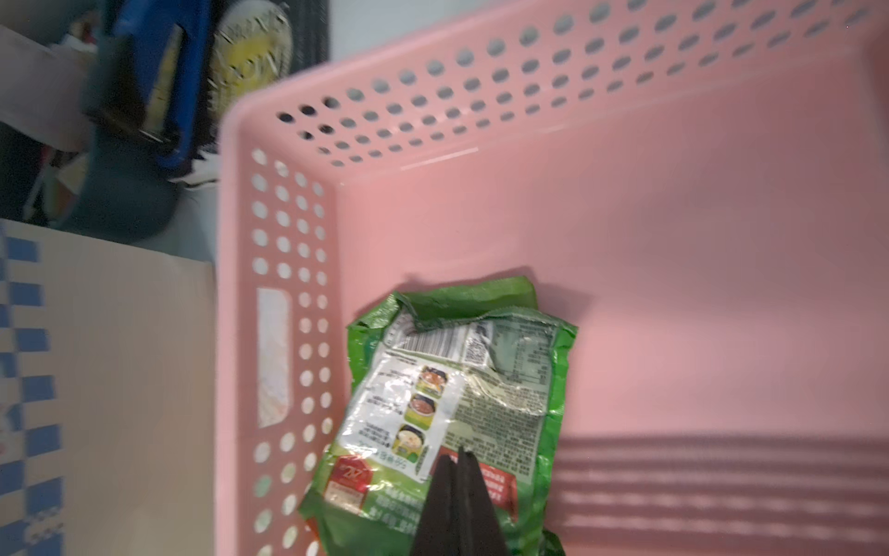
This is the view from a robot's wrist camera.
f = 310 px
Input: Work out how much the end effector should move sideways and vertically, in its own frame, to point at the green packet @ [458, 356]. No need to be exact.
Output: Right: 5 mm; down: 26 mm
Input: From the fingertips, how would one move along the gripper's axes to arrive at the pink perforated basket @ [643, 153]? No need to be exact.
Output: Right: 112 mm; up: 72 mm; forward: 134 mm
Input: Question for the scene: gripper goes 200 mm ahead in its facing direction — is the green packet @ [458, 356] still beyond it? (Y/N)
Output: N
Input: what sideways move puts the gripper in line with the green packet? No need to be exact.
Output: Right: 5 mm
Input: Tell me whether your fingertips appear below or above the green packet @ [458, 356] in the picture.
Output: Below
